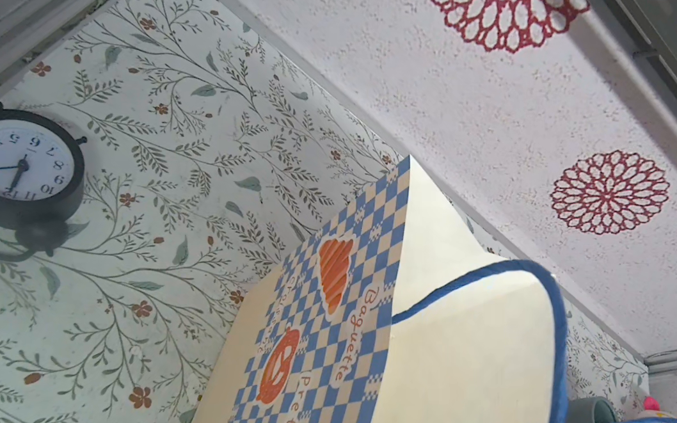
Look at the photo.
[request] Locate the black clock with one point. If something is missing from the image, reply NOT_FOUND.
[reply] (17, 167)
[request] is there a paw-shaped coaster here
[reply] nope
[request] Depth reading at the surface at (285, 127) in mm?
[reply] 594
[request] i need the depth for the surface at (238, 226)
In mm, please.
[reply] 502
